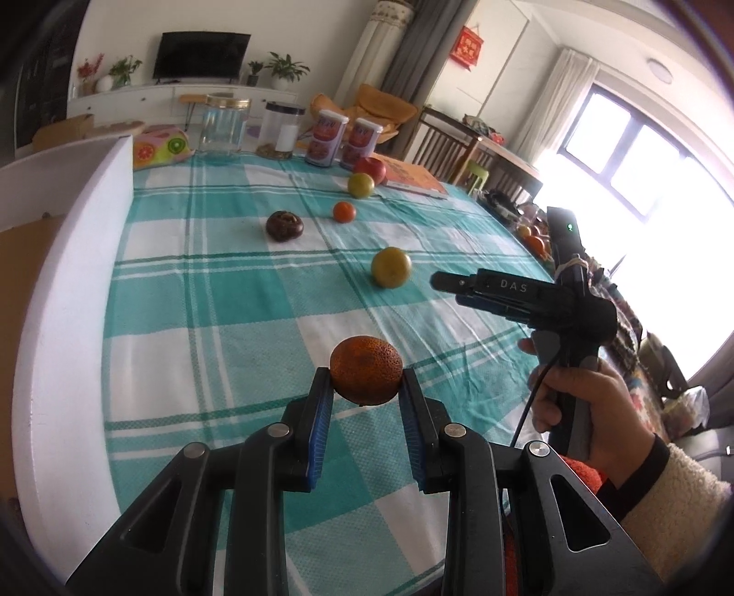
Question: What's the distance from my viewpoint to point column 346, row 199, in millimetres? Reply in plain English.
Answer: The camera is 476 mm from point column 346, row 199.

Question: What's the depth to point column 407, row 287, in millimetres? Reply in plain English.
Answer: 362 mm.

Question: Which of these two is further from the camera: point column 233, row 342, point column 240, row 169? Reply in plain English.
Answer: Point column 240, row 169, by depth.

